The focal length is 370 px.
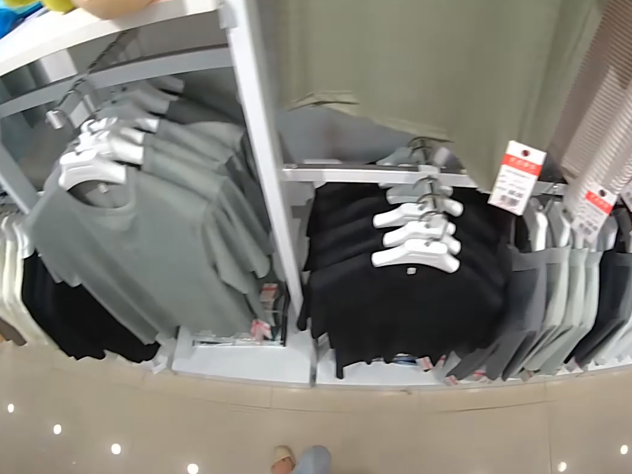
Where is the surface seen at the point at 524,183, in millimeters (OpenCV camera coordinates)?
(248, -66, 386)

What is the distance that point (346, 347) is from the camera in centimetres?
108.0

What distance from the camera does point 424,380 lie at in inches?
48.96

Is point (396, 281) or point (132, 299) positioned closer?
point (396, 281)

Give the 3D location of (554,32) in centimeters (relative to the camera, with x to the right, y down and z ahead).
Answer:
(22.1, -19.5, 25.3)

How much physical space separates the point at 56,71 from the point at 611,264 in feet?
5.06

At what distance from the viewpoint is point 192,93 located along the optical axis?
721mm

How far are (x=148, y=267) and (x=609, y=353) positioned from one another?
125.6 cm

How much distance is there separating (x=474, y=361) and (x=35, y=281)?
1307 millimetres

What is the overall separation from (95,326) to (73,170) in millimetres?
574

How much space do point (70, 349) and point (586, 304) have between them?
144.4 cm

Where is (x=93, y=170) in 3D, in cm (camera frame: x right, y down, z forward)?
(-36.6, -11.3, 52.3)

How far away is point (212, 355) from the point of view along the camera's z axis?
4.683ft

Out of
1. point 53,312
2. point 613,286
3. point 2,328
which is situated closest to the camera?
point 613,286

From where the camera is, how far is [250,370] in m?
1.39

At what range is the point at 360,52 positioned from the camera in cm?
44.4

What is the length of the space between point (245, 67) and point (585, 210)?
519mm

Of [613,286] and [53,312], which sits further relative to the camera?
[53,312]

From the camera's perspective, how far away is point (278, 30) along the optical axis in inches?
15.87

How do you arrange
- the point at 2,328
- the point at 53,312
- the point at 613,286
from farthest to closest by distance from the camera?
1. the point at 2,328
2. the point at 53,312
3. the point at 613,286

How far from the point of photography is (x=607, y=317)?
2.243ft

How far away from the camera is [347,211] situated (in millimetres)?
822
